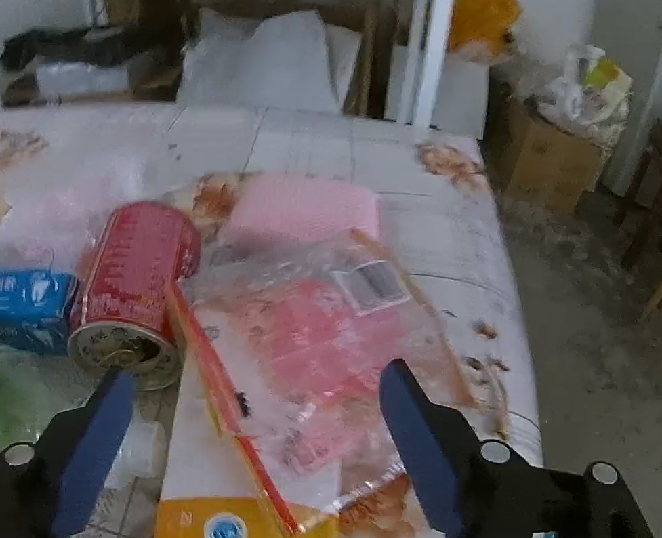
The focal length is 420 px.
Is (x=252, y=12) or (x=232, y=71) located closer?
(x=232, y=71)

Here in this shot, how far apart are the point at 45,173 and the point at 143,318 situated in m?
0.296

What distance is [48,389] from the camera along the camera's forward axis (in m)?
0.146

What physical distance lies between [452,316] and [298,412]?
0.480ft

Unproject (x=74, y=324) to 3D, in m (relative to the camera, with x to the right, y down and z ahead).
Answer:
(-0.119, 0.027, 0.168)

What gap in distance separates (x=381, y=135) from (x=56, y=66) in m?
0.926

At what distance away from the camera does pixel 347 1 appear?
1623mm

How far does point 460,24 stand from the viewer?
132.5 cm

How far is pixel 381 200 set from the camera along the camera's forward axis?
0.355 m

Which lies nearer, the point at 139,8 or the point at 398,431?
the point at 398,431

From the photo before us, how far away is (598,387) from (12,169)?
1161 millimetres

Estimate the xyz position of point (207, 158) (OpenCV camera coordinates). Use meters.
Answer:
(-0.117, -0.108, 0.381)

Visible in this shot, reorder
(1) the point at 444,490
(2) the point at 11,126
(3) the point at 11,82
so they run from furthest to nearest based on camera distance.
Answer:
(3) the point at 11,82 → (2) the point at 11,126 → (1) the point at 444,490

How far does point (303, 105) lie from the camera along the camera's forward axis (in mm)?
1214

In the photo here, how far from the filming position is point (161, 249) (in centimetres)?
20.2

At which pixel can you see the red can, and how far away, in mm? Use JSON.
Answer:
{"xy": [137, 293], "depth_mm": 176}

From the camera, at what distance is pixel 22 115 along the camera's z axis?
17.74 inches

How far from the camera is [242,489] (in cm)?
14.4
